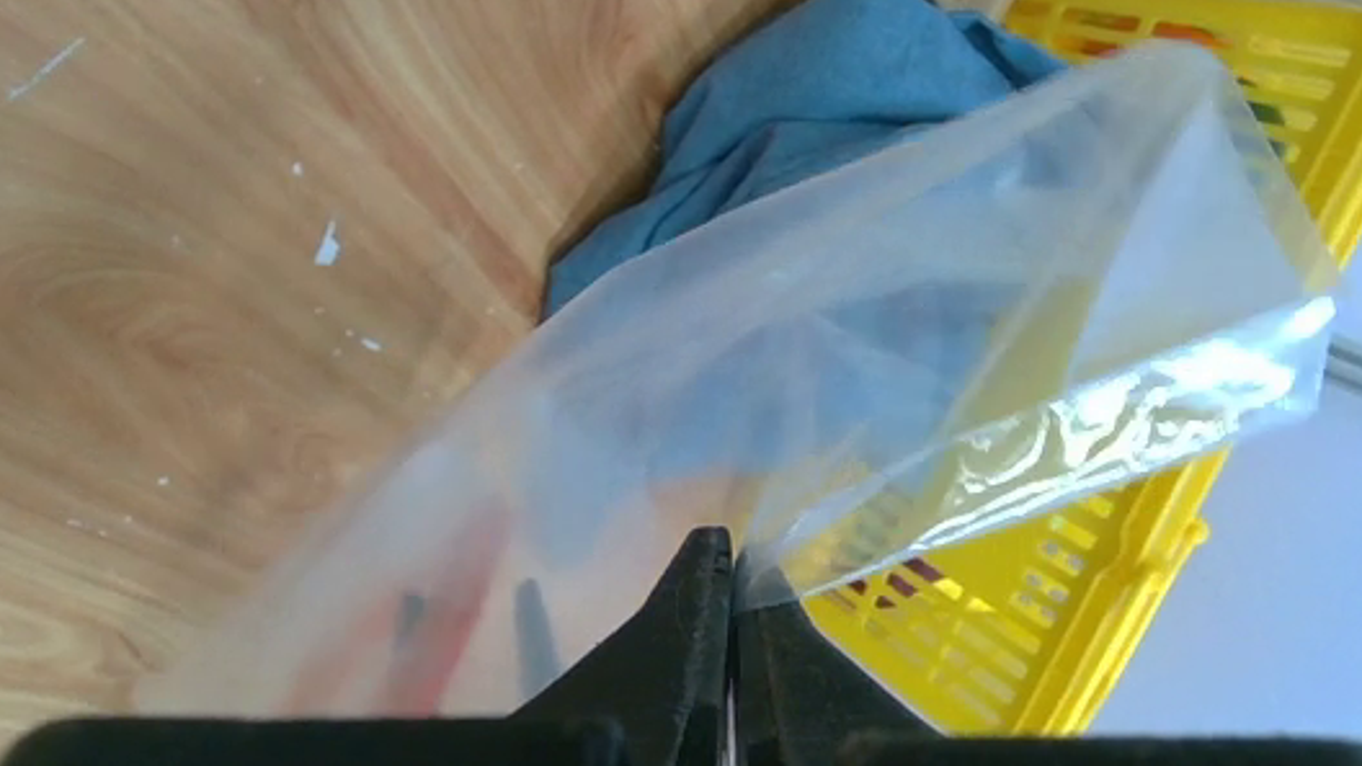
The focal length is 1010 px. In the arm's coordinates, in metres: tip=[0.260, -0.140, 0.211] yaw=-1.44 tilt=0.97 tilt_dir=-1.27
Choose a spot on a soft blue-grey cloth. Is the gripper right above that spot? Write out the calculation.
Soft blue-grey cloth: at (862, 68)
Going straight down, the gripper lands at: (37, 176)
Gap right in the picture ≈ 0.274 m
Gap up in the picture ≈ -0.043 m (measured in the arm's xy plane; from this camera angle, the point appears above the landing spot)
Picture right, in the arm's axes = (cos(yaw), sin(yaw)) = (cos(-1.44), sin(-1.44)) = (0.130, -0.991)
Picture up, in the arm's axes = (-sin(yaw), cos(yaw)) = (0.991, 0.130)
Move = gap right * picture right + gap up * picture up = 0.274 * (0.130, -0.991) + (-0.043) * (0.991, 0.130) = (-0.007, -0.277) m
Goal = tip + move = (0.260, -0.140) + (-0.007, -0.277) = (0.253, -0.417) m
Distance to move = sqrt((-0.007)^2 + (-0.277)^2) = 0.277 m
Lined up (within 0.02 m)? 0.277 >= 0.02, so no
